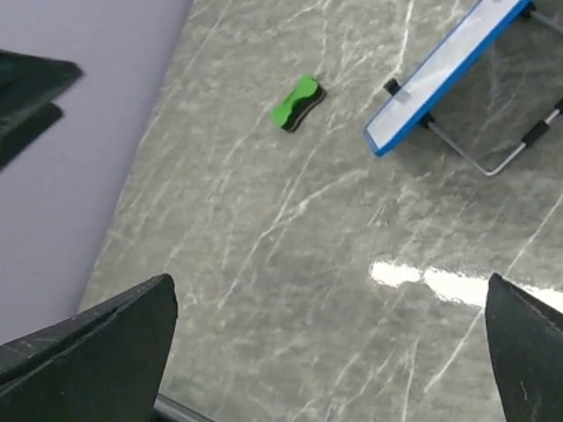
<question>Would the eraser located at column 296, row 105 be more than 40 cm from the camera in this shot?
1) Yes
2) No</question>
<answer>1</answer>
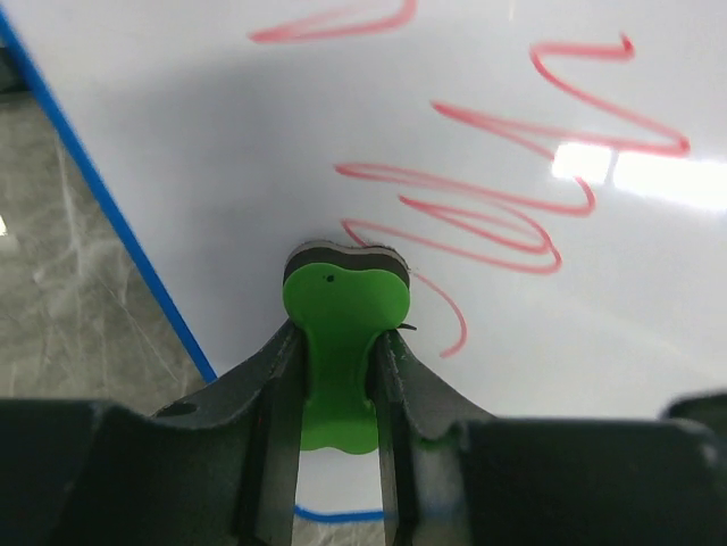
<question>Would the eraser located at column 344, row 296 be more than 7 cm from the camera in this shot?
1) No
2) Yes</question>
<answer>2</answer>
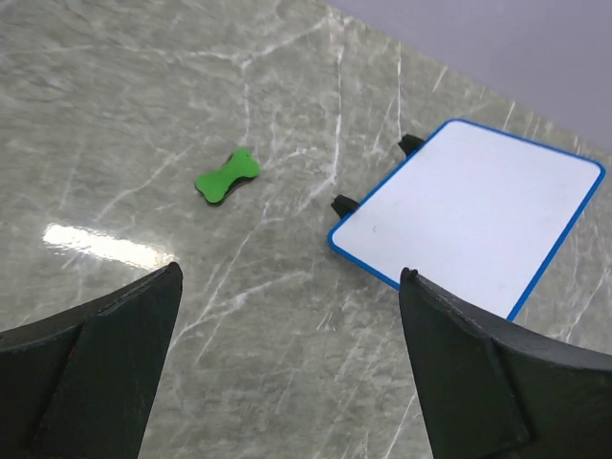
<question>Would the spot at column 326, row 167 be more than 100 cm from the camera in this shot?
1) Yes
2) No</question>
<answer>2</answer>
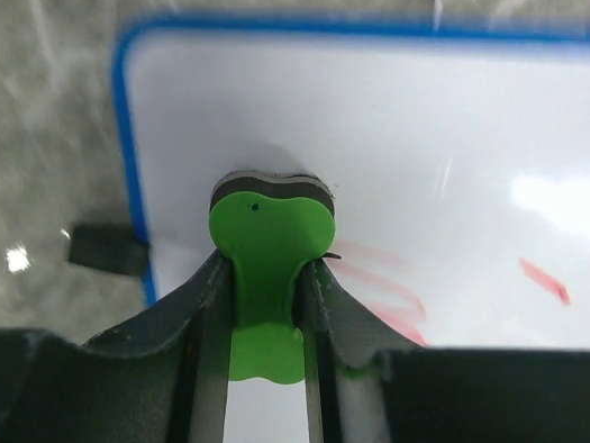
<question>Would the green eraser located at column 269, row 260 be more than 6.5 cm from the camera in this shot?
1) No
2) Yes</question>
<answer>2</answer>
